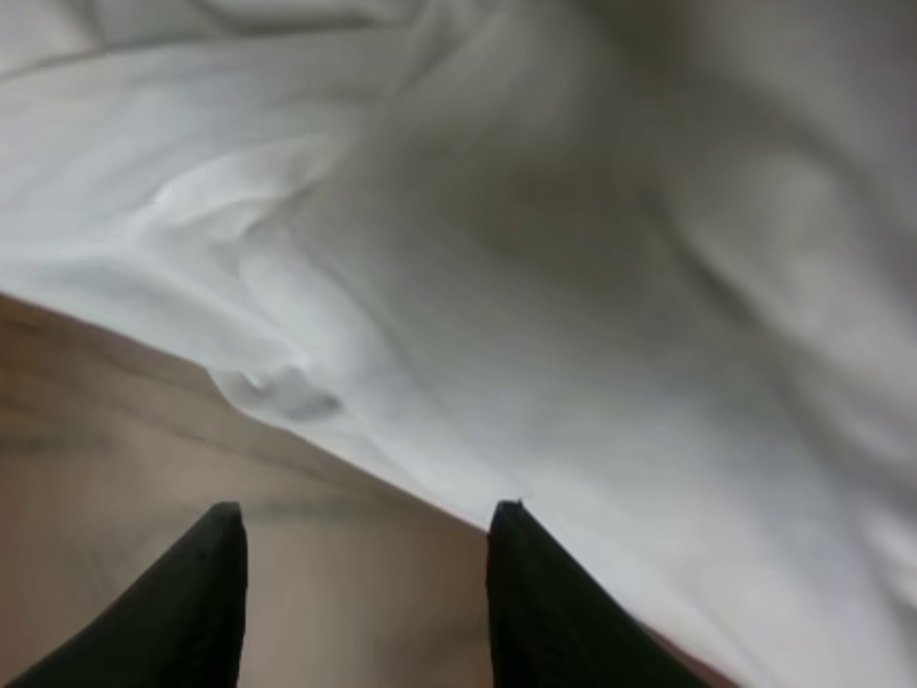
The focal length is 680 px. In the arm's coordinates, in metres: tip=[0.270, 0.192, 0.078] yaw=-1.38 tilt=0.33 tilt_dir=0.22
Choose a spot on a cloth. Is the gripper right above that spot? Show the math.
Cloth: at (576, 238)
Spot straight below the gripper: (371, 407)
Offset right in the picture ≈ 0.052 m
Offset up in the picture ≈ 0.045 m
Picture right, in the arm's axes = (cos(yaw), sin(yaw)) = (cos(-1.38), sin(-1.38)) = (0.190, -0.982)
Picture up, in the arm's axes = (-sin(yaw), cos(yaw)) = (0.982, 0.190)
Move = offset right × picture right + offset up × picture up = 0.052 × (0.190, -0.982) + 0.045 × (0.982, 0.190) = (0.054, -0.043) m
Target = tip + move = (0.270, 0.192) + (0.054, -0.043) = (0.324, 0.149) m
Distance to move = √(0.054² + (-0.043)²) = 0.069 m
Lined up (within 0.02 m)? 0.069 ≥ 0.02, so no
